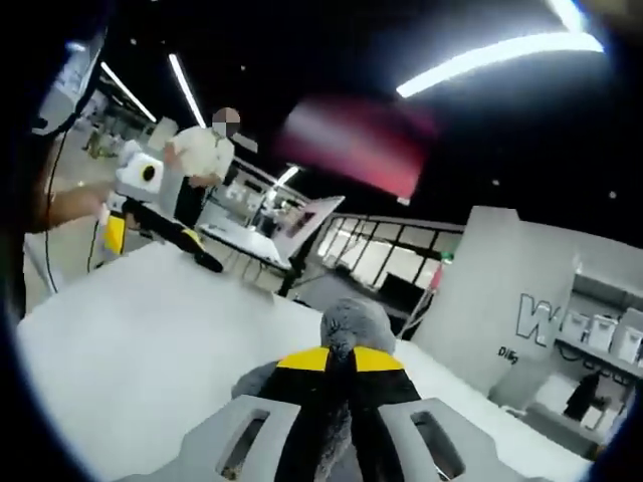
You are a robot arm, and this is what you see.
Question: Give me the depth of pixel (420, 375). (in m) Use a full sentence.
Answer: The range from the camera to pixel (420, 375) is 0.581 m.

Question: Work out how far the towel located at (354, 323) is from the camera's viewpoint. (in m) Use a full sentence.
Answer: The estimated depth of the towel located at (354, 323) from the camera is 0.130 m.

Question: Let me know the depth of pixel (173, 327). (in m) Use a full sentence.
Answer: The z-distance from the camera to pixel (173, 327) is 0.238 m.

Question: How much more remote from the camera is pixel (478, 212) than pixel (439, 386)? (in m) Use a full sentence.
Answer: Measured from the camera, pixel (478, 212) sits behind pixel (439, 386) by 2.119 m.

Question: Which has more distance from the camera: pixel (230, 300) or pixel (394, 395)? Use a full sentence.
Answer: In terms of distance to the camera, between pixel (394, 395) and pixel (230, 300) the larger belongs to pixel (230, 300).

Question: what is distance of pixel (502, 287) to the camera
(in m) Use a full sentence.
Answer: Looking through the camera, pixel (502, 287) is about 1.937 m away.

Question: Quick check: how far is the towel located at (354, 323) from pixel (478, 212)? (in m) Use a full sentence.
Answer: distance from the towel located at (354, 323) to pixel (478, 212) is roughly 3.428 m

